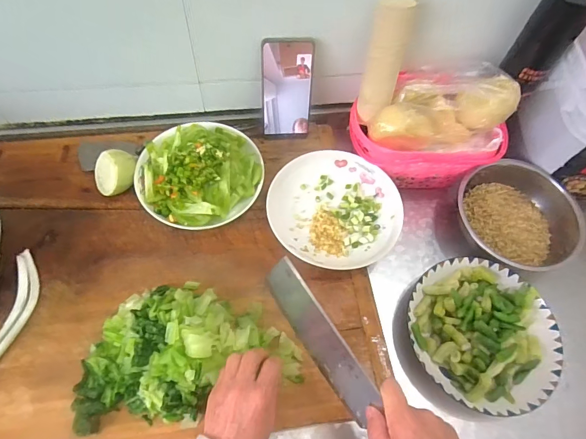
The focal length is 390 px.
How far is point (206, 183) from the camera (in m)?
0.530
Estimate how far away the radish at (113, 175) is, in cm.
56.4
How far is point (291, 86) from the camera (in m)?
0.586
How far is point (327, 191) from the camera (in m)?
0.561
